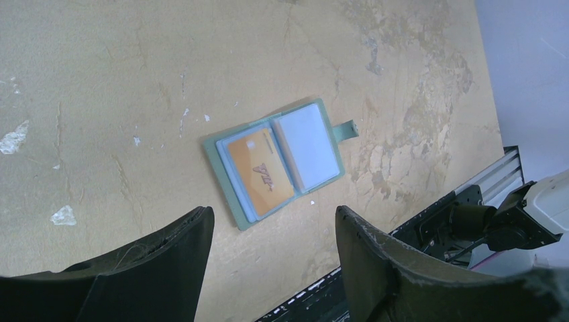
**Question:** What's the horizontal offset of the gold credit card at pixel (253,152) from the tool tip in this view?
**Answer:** Roughly 3.0 cm left for the gold credit card at pixel (253,152).

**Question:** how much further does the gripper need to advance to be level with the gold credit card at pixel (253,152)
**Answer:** 13.9 cm or so.

